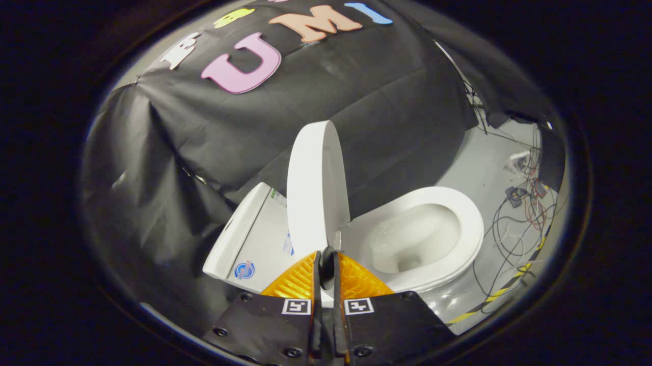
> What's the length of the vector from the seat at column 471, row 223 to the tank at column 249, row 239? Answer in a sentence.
My estimate is 492 millimeters.
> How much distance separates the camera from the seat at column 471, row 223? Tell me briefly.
256 millimeters or so.
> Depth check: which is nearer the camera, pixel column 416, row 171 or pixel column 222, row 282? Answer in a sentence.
The closer one is pixel column 222, row 282.
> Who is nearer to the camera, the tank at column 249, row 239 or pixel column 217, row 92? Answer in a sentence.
The tank at column 249, row 239 is closer.
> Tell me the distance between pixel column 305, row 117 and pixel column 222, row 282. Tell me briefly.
713 millimeters
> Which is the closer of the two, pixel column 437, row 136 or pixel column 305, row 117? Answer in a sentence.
Pixel column 305, row 117 is nearer.
